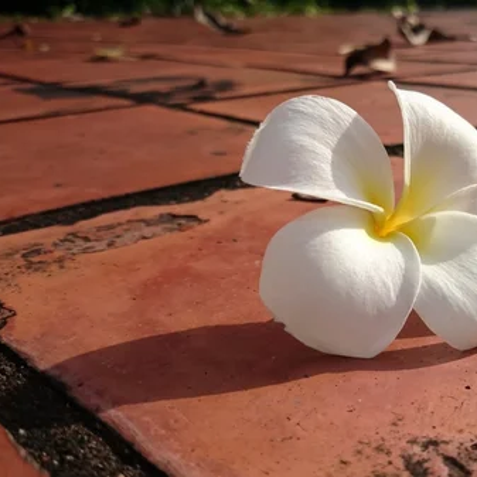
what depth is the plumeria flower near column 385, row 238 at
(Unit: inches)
About 11.1 inches.
